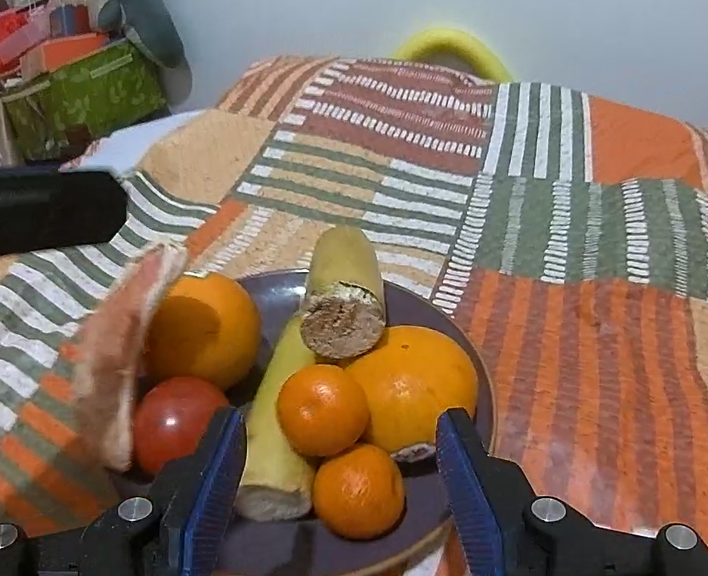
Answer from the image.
What's the depth to the spot at (67, 17) (metres)? Just the number. 1.089
So how far away from us is the spot at (292, 478) in this picture (metres)? Just the number. 0.163
Please give distance of the spot at (514, 105) from the spot at (146, 566). (in metres) Just the number. 0.510
Which is closest to the camera between the spot at (514, 105) and the spot at (391, 51)? spot at (514, 105)
What is the true 3D distance from the spot at (391, 51) to the spot at (419, 273) (metres)? Just the number. 1.072
I'm trying to tell which is farther from the camera, the spot at (419, 273) or the spot at (493, 208). spot at (493, 208)
quick q: the spot at (146, 566) under 0.04 meters from the cam? No
How distant is the spot at (493, 208) from the spot at (292, 478) (metres)? Just the number. 0.289
